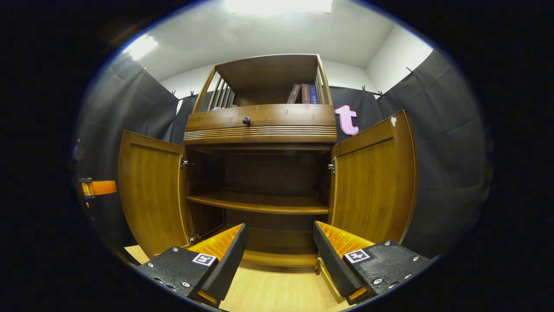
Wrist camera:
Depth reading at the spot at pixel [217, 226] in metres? 0.658 m
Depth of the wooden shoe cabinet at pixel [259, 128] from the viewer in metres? 0.436 m
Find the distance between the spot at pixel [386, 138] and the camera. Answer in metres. 0.165 m
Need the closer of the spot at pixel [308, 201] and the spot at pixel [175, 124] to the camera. the spot at pixel [308, 201]
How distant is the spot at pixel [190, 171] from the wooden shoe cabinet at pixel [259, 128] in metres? 0.362 m
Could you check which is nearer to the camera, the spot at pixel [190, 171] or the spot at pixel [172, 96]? the spot at pixel [190, 171]
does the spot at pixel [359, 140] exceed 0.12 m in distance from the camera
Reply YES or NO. YES
